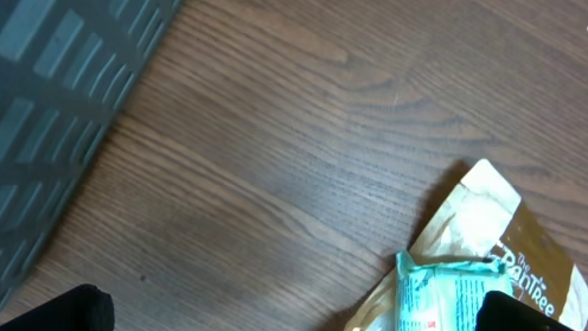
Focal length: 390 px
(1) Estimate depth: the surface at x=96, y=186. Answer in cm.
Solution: 27.4 cm
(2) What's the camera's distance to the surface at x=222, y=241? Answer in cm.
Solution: 28.1 cm
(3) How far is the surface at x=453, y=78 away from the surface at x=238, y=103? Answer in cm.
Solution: 16.8 cm
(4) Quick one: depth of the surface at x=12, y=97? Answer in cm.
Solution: 14.3 cm
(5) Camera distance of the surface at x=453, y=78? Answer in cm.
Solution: 30.2 cm
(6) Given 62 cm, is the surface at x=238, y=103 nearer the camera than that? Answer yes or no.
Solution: yes
